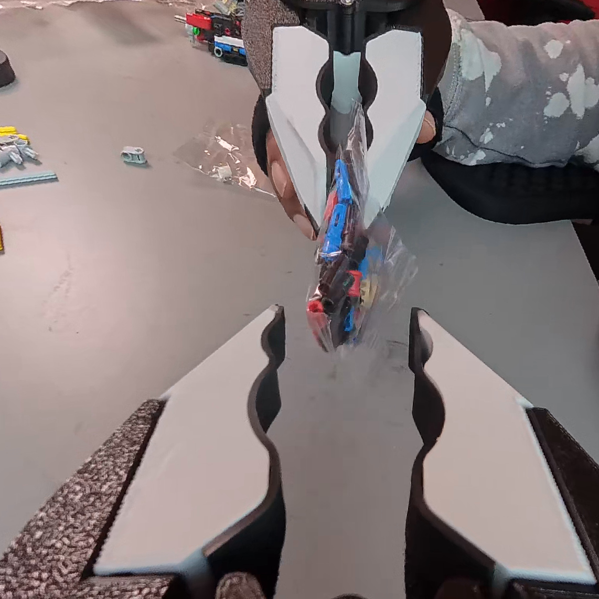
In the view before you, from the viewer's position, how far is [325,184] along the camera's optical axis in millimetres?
168

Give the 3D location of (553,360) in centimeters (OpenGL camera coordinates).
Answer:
(15.8, -3.9, -24.1)

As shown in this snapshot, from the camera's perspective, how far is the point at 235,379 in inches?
4.01

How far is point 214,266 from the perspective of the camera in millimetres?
268

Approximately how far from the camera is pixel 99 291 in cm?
24.6

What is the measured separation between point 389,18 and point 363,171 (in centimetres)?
10.1

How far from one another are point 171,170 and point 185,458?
0.938 ft

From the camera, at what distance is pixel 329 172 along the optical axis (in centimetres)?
17.2

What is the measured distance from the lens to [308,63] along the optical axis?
0.196 metres

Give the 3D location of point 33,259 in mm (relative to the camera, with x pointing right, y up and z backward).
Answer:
(-143, 18, -256)

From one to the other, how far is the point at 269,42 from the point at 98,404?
176 millimetres

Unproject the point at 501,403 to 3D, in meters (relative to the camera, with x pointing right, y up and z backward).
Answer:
(0.046, -0.024, -0.087)

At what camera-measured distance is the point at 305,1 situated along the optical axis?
0.685 feet

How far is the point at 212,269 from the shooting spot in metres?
0.267

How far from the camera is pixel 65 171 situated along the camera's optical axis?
0.315 metres
